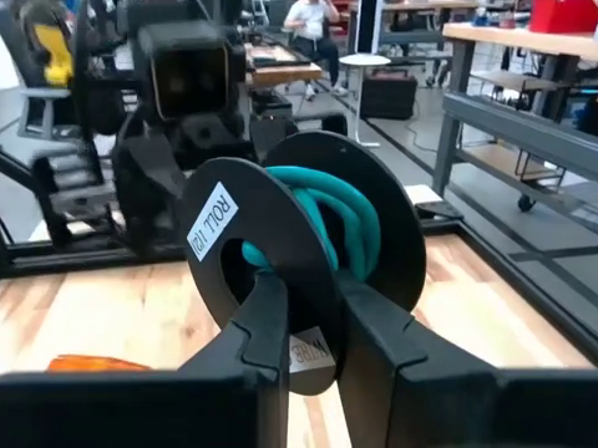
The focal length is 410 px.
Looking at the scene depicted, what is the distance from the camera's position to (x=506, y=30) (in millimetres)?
1543

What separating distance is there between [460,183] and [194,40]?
112.65 inches

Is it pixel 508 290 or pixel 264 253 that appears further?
pixel 508 290

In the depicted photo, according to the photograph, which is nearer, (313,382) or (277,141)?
(313,382)

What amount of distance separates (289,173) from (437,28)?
5.449 m

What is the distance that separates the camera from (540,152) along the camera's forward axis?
1522 millimetres

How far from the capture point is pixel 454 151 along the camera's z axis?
2086 mm

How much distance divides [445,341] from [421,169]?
311.7 centimetres

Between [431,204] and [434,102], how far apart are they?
443.4cm

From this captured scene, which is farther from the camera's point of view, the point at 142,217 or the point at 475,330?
the point at 475,330

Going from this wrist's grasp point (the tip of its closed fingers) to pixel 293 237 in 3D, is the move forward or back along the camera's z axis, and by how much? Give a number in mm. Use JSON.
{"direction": "back", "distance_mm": 17}

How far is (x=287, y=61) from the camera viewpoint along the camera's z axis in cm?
211.4

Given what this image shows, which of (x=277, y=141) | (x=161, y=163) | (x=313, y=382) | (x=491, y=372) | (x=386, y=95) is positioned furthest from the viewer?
(x=386, y=95)

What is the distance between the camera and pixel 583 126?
9.440 ft

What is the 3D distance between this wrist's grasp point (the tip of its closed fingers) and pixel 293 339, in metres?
0.016

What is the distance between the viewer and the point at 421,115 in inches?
169.29

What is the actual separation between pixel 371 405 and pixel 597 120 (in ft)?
11.511

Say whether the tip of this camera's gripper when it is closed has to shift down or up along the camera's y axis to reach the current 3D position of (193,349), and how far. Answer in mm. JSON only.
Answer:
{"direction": "down", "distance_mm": 129}

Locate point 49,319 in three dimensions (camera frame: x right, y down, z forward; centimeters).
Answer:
(-32.6, 12.5, 49.7)

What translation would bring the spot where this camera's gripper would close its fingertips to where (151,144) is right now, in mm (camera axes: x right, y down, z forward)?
(-76, -58, 87)

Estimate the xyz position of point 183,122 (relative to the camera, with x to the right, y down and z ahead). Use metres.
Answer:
(-0.066, -0.058, 0.226)

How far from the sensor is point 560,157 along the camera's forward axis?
4.712ft

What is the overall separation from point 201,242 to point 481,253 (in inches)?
23.78

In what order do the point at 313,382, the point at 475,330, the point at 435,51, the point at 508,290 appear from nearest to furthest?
the point at 313,382, the point at 475,330, the point at 508,290, the point at 435,51

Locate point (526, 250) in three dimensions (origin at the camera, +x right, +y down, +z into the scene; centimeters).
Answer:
(113.2, 13.4, 211.3)

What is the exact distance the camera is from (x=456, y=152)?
2.100 metres

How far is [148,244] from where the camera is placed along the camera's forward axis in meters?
0.211
